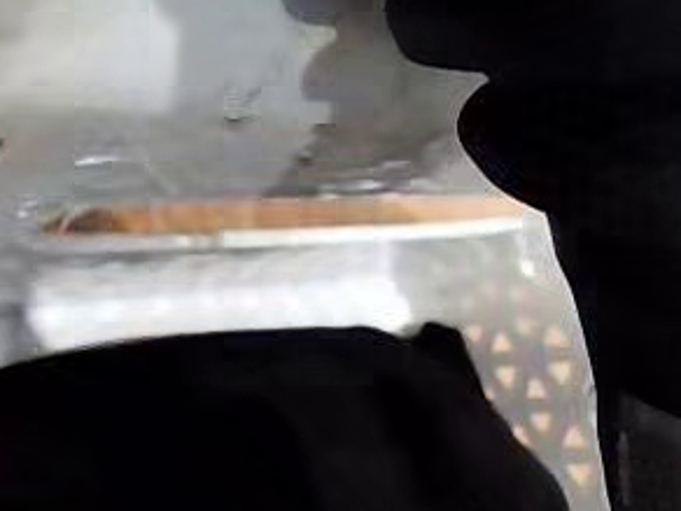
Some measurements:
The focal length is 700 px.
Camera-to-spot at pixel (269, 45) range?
around 86 mm
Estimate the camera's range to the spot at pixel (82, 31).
around 72 mm
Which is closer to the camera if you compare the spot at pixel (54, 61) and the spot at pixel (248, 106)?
the spot at pixel (54, 61)
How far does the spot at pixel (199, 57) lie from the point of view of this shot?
around 84 mm
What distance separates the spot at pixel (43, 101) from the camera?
around 83 mm
